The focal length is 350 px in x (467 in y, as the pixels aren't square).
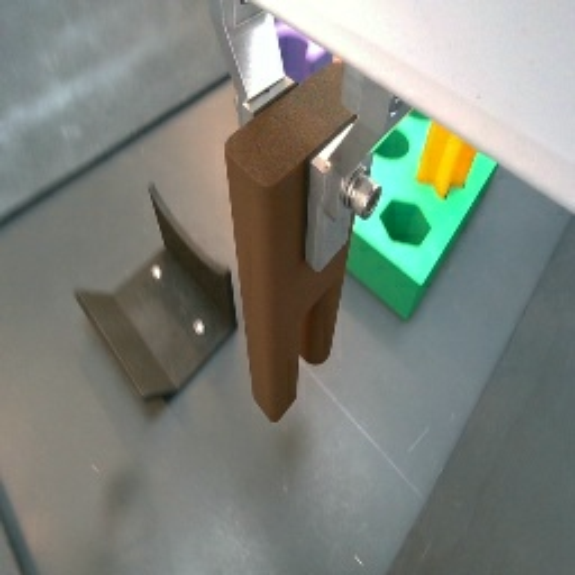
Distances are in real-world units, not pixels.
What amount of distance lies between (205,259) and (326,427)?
0.163 meters

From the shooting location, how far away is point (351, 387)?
1.113ft

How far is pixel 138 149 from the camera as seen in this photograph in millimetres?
498

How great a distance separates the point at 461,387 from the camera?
34.0cm

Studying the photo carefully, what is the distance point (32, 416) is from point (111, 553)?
128mm

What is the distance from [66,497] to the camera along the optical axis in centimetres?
29.3

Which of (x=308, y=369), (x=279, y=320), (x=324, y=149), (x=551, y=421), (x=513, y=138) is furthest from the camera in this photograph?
(x=308, y=369)

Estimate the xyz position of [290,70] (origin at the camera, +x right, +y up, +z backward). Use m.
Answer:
(0.011, 0.172, -0.368)

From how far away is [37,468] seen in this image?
0.995 feet

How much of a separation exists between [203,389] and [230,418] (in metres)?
0.035

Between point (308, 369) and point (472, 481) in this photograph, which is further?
point (308, 369)

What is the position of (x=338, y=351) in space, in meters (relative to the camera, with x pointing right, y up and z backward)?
(0.058, -0.049, -0.357)

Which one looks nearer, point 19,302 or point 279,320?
point 279,320

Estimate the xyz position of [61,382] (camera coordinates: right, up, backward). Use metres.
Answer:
(-0.214, -0.070, -0.339)

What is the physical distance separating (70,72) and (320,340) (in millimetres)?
458

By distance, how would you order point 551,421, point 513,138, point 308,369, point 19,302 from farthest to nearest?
point 19,302
point 308,369
point 551,421
point 513,138

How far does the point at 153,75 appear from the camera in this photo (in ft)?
1.694

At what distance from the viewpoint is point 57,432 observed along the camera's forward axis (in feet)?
1.040

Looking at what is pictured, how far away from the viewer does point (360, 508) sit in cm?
29.1

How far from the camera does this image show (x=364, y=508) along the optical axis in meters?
0.291

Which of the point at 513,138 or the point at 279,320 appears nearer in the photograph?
the point at 513,138

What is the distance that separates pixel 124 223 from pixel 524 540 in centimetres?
44.8

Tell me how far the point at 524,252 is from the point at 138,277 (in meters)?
0.452
